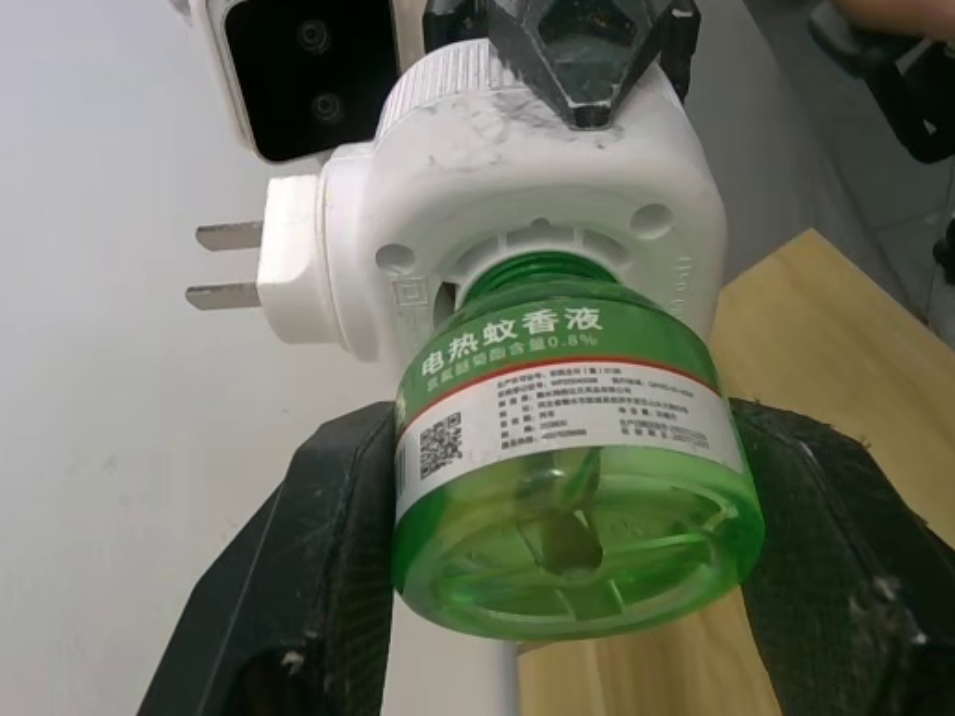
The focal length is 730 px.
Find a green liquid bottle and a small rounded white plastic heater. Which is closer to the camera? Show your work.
Green liquid bottle: at (569, 472), depth ≈ 6.9 cm
Small rounded white plastic heater: at (550, 174), depth ≈ 9.5 cm
Depths: 6.9 < 9.5
Closer to the camera: green liquid bottle
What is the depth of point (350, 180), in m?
0.11
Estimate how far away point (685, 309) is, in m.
0.11
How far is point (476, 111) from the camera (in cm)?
10.0
